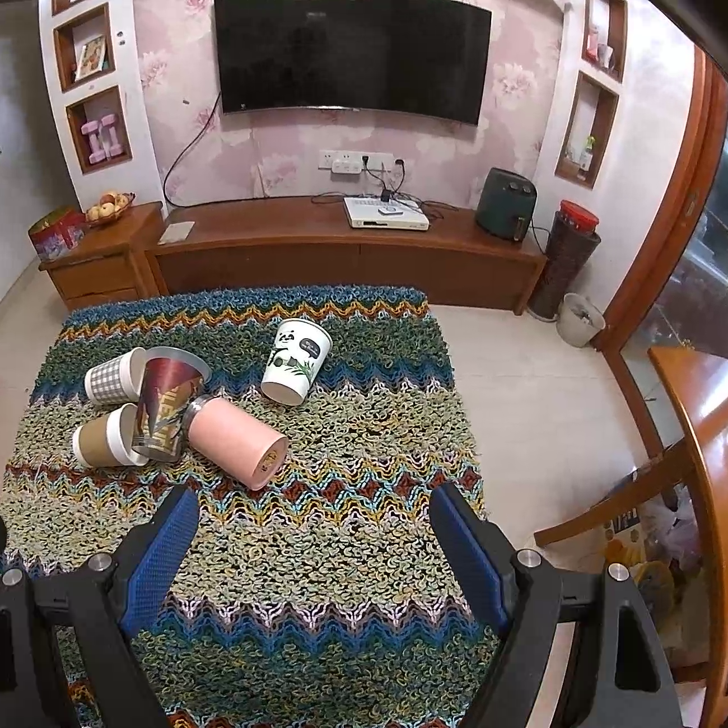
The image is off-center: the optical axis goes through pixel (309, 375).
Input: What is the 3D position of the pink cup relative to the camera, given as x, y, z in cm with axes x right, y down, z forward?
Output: (-9.3, 3.5, 33.2)
